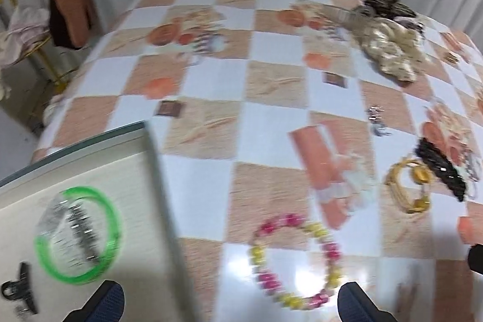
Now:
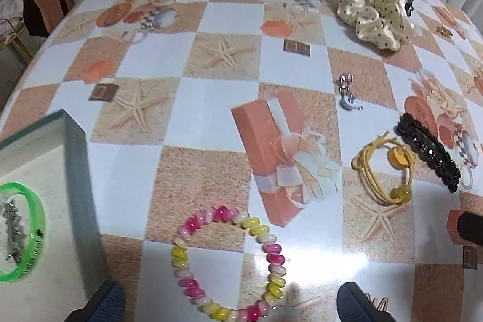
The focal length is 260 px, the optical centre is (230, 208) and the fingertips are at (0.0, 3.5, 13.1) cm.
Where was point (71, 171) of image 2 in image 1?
[156, 179]
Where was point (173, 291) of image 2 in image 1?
[251, 285]
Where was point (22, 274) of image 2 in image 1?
[95, 276]
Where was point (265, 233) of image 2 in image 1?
[325, 235]
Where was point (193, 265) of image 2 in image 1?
[269, 262]
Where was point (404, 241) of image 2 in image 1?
[425, 241]
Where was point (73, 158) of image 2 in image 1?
[155, 167]
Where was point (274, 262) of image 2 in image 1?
[333, 258]
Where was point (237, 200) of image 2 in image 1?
[301, 209]
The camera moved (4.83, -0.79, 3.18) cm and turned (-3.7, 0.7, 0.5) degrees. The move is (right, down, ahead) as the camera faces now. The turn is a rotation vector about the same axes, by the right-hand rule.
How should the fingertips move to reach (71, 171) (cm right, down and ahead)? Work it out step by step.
Match in image 1: (156, 179)
Lens distortion: too large to triangulate
Depth ~ 14.0 cm
Right of the camera ~ -9.9 cm
Down from the camera ~ -2.4 cm
Offset = (right, down, depth) - fingertips = (-9.9, -2.4, 14.0) - (0.0, 3.5, 13.1) = (-9.9, -5.9, 0.9) cm
Is that point where the fingertips would close? no
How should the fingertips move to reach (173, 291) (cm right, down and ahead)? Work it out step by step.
Match in image 1: (251, 285)
Lens distortion: small
Corrected for the turn = (251, 285) rotated by (3.7, -0.7, -0.5) degrees = (248, 267)
Parallax in x = 248 - 173 = 75 px
Pixels from centre = 248 - 230 = 18 px
Depth = (focal length * move right - pixels from centre * move ahead) / parallax = (260 * 4.83 - 18 * 3.18) / 75 = (1255.8 - 57.24) / 75 = 1198.56 / 75 = 16.0 cm
Right of the camera ~ -3.7 cm
Down from the camera ~ 5.4 cm
Offset = (right, down, depth) - fingertips = (-3.7, 5.4, 16.0) - (0.0, 3.5, 13.1) = (-3.7, 1.9, 2.9) cm
Is that point where the fingertips would close? no
